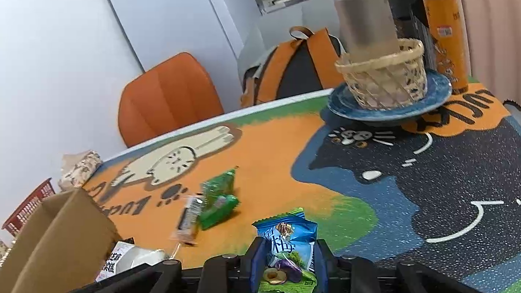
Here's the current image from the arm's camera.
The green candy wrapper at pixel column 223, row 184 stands 1.4 inches high.
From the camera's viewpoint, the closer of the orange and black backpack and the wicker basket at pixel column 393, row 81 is the wicker basket.
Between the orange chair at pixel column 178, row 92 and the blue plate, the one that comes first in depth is the blue plate.
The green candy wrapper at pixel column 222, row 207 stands 1.0 inches high.
